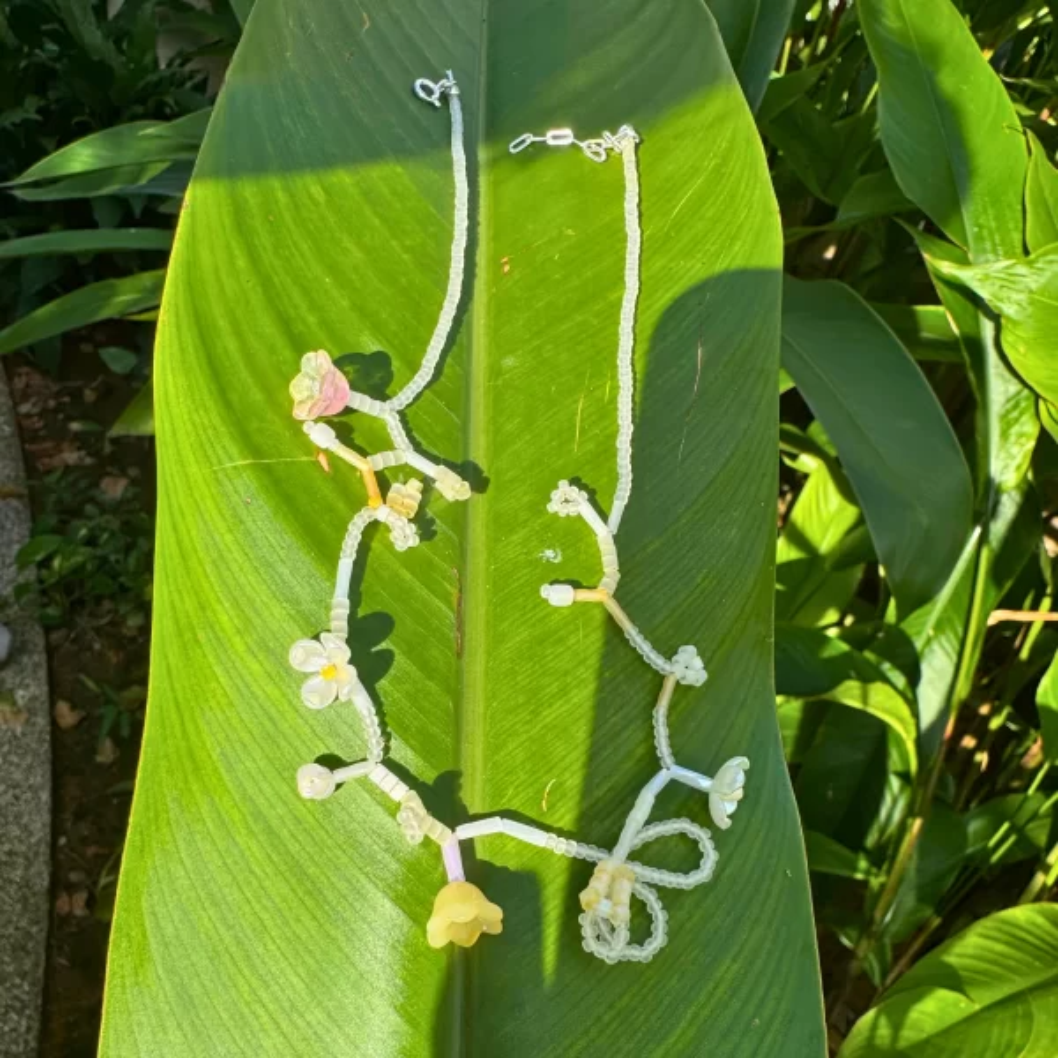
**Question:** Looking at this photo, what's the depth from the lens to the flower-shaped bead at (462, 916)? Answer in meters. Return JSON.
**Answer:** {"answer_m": 0.324}

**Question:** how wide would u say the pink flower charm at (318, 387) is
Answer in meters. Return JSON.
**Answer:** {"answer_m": 0.013}

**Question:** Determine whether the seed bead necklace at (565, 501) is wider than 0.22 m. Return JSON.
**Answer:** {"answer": false}

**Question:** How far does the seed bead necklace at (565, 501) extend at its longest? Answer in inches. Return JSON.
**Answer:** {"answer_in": 7.9}

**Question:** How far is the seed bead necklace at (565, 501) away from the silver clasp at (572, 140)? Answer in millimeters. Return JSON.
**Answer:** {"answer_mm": 91}

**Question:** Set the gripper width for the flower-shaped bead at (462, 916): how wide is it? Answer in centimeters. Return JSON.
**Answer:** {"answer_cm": 1.5}

